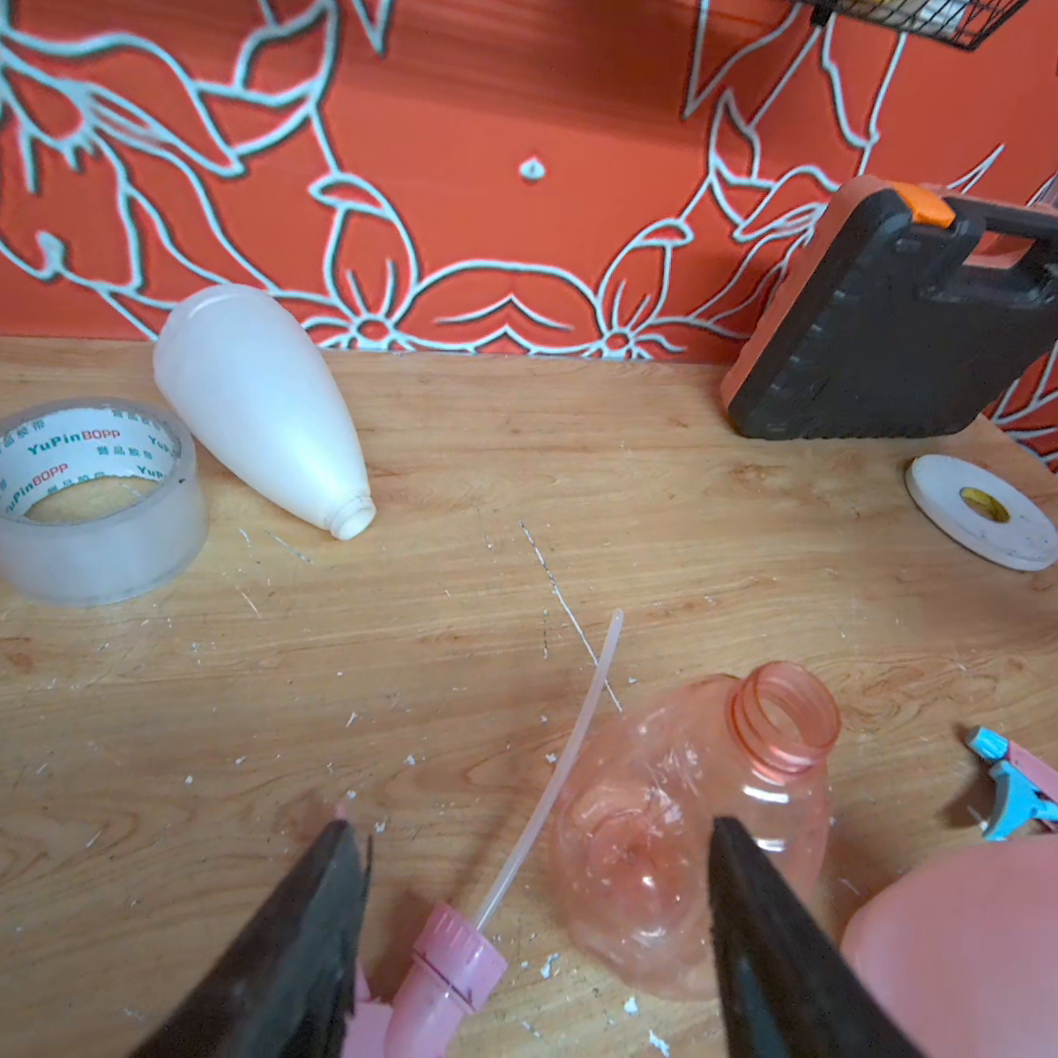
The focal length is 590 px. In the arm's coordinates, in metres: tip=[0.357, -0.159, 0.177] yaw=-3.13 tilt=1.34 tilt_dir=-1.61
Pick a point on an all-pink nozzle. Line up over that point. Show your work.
All-pink nozzle: pixel (443, 972)
Going straight down, the gripper lands at: (447, 1038)
Gap right in the picture ≈ -0.004 m
Gap up in the picture ≈ 0.014 m
Picture right, in the arm's axes = (cos(yaw), sin(yaw)) = (cos(-3.13), sin(-3.13)) = (-1.000, -0.012)
Picture up, in the arm's axes = (-sin(yaw), cos(yaw)) = (0.012, -1.000)
Move = gap right × picture right + gap up × picture up = -0.004 × (-1.000, -0.012) + 0.014 × (0.012, -1.000) = (0.004, -0.014) m
Target = tip + move = (0.357, -0.159) + (0.004, -0.014) = (0.361, -0.173) m
Distance to move = √(0.004² + (-0.014)²) = 0.015 m
Lined up before the move (within 0.02 m)? 0.015 < 0.02, so yes
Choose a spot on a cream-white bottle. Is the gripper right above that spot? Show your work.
Cream-white bottle: pixel (262, 403)
Going straight down, the gripper lands at: (447, 1038)
Gap right in the picture ≈ -0.121 m
Gap up in the picture ≈ 0.207 m
Picture right, in the arm's axes = (cos(yaw), sin(yaw)) = (cos(-3.13), sin(-3.13)) = (-1.000, -0.012)
Picture up, in the arm's axes = (-sin(yaw), cos(yaw)) = (0.012, -1.000)
Move = gap right × picture right + gap up × picture up = -0.121 × (-1.000, -0.012) + 0.207 × (0.012, -1.000) = (0.123, -0.206) m
Target = tip + move = (0.357, -0.159) + (0.123, -0.206) = (0.480, -0.365) m
Distance to move = √(0.123² + (-0.206)²) = 0.240 m
Lined up (within 0.02 m)? 0.240 ≥ 0.02, so no
